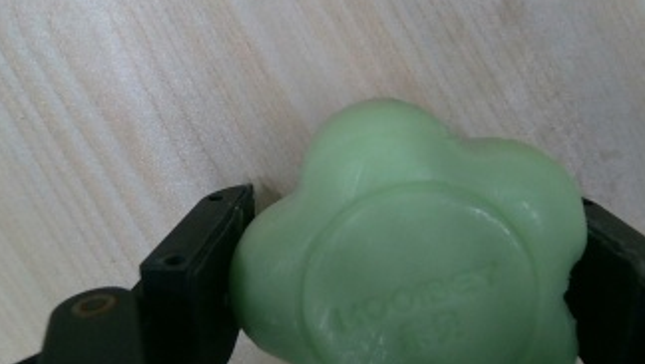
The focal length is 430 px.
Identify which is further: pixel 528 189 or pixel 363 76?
pixel 363 76

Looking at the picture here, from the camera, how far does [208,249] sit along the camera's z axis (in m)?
0.072

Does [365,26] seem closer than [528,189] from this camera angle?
No

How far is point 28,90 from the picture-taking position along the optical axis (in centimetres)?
10.6

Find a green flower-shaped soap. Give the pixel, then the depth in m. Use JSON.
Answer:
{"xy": [407, 281], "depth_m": 0.063}

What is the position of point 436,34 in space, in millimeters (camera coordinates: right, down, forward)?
(27, -34, 98)

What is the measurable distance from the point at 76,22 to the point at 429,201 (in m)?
0.092

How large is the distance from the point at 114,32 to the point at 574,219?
0.104m

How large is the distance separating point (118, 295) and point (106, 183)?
4.8 cm

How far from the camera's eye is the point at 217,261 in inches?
2.93

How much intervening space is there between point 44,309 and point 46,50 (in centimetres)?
6.4

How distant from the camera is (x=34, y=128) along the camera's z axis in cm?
10.7

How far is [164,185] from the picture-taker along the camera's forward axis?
10.7cm

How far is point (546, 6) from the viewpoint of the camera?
96mm

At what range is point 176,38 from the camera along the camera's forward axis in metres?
0.102

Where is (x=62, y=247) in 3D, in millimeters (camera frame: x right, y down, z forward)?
(-64, 16, 111)

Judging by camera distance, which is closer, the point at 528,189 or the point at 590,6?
the point at 528,189

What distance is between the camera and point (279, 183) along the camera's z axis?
0.345 feet
